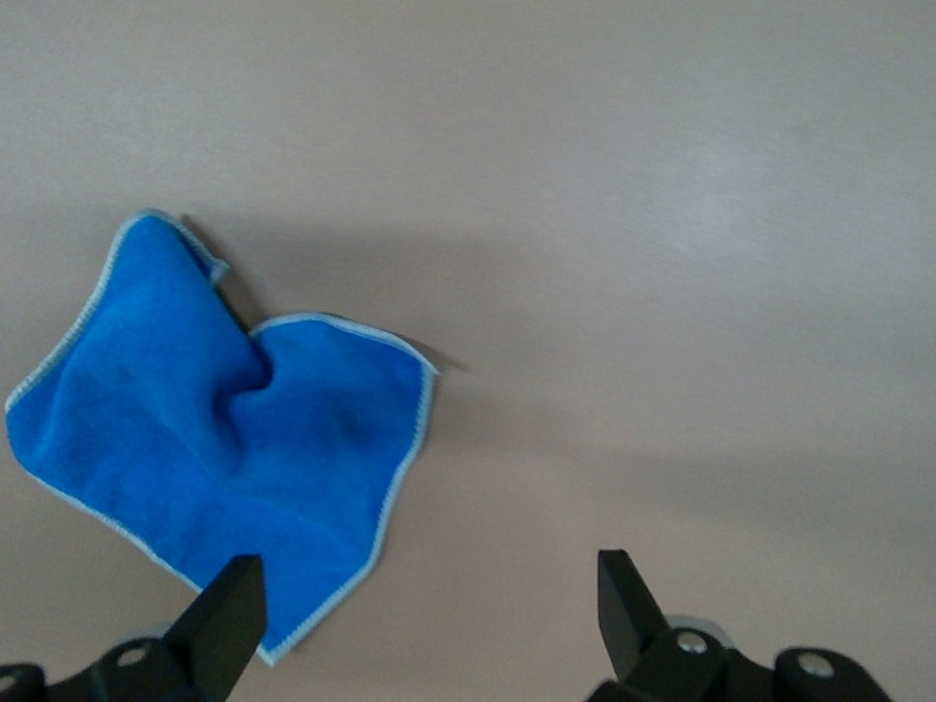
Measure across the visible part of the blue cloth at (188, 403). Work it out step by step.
True span ≈ 21.0 cm
Edge pixels: (72, 326), (384, 533)
Span in the image = √((384 − 72)² + (533 − 326)²) = 374 px
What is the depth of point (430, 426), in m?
0.318
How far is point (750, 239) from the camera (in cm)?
28.2
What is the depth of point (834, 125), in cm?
26.8
